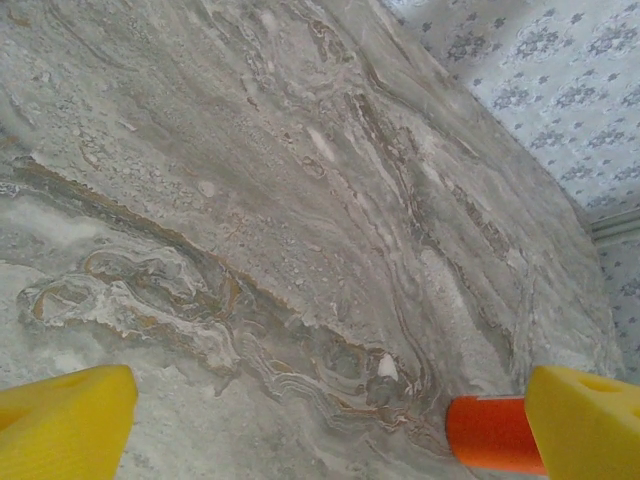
What's the distance between the opaque orange bottle at 495,433 and the white pill at 387,367? Use m. Tell me briefly.
They're about 0.091 m apart.
Calculate the distance from point 383,191 to point 50,297. Use m. Tell me briefly.
0.260 m
Range to point 383,191? Use m. Tell me briefly.
0.351 m from the camera.
Depth reading at the opaque orange bottle at 495,433? Use m. Tell me briefly.
That's 0.283 m.
How much distance separates the camera from point 65,402? Use m. Tell me briefly.
I'd say 0.070 m.
Tell me the distance from the viewpoint to the white pill at 387,367. Use m. Tell me briefly.
Its depth is about 0.290 m.
What distance is there between point 427,454 and point 547,122? Use m. Tell me briefly.
About 0.538 m, straight-line.
How far is point 69,178 away from point 529,326? Use m. Tell me briefly.
They're about 0.477 m apart.
